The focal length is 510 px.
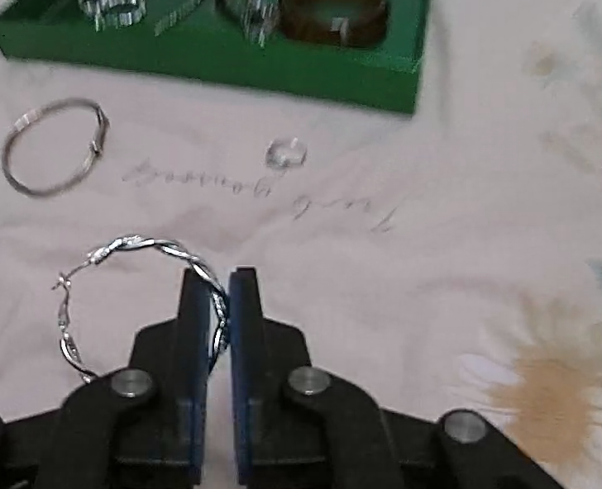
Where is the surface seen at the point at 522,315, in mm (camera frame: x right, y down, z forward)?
(92, 33, 197)

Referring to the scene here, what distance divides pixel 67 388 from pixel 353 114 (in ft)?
0.635

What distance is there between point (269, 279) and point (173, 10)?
0.230 meters

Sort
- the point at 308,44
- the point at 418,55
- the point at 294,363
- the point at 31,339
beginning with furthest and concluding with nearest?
1. the point at 308,44
2. the point at 418,55
3. the point at 31,339
4. the point at 294,363

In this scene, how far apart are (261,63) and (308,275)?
122mm

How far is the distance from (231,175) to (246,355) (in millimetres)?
160

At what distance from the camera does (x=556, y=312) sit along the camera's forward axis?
0.197 m

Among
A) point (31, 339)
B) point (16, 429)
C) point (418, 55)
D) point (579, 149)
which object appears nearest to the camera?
point (16, 429)

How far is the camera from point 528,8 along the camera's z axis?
1.052 feet

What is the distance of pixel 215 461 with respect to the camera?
17.3 cm

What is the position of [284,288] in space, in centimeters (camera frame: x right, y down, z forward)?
(-0.7, 1.8, 21.1)

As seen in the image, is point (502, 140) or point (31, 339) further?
point (502, 140)

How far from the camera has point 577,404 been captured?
175mm

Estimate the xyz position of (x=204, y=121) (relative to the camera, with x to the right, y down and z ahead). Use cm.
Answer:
(-5.2, -6.6, 26.4)

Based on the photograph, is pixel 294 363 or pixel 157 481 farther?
pixel 294 363

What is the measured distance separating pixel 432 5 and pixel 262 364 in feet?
1.032

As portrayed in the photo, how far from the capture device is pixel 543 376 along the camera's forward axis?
0.183 m

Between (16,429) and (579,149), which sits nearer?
(16,429)

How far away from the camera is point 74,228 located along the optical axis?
8.93 inches

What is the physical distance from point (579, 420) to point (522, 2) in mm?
295

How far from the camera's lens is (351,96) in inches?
10.39

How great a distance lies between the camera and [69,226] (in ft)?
0.747

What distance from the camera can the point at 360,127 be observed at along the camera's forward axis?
0.259 meters
